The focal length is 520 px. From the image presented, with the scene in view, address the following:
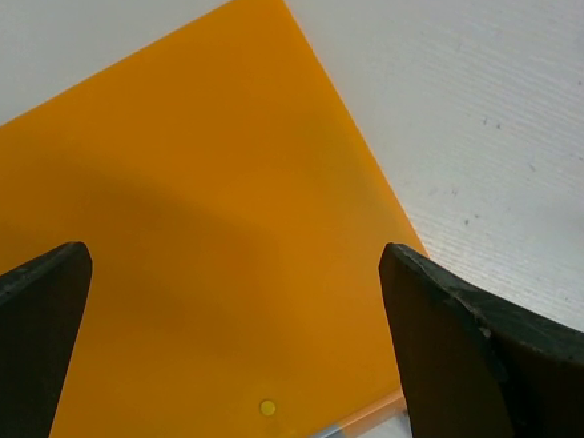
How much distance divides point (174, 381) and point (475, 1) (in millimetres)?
275

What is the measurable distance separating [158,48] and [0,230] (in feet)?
0.447

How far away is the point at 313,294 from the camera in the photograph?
0.915 feet

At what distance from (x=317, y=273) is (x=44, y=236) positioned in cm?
15.2

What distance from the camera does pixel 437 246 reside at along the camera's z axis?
0.299 m

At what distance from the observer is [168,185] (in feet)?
0.926

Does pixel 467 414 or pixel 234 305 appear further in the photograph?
pixel 234 305

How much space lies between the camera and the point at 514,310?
99mm

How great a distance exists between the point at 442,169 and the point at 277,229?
101mm

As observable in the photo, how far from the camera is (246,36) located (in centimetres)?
29.0

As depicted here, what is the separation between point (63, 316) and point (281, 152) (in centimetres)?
17.6

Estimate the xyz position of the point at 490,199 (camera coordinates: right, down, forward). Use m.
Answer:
(0.111, -0.012, 0.302)

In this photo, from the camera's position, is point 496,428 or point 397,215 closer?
point 496,428

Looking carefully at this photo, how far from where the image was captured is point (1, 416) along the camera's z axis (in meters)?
0.098

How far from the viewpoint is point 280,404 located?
0.899 ft

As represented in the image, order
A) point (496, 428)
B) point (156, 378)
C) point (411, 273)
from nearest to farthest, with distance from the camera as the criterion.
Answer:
point (496, 428)
point (411, 273)
point (156, 378)

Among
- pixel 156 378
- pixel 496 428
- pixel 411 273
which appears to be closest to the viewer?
pixel 496 428

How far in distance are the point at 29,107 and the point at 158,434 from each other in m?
0.198

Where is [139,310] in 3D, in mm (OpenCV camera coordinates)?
(-83, 49, 277)

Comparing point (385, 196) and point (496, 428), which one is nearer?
point (496, 428)

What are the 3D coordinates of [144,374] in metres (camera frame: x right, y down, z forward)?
(-0.079, 0.083, 0.275)

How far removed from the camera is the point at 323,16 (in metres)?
0.303

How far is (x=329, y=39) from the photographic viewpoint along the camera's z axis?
30.2cm
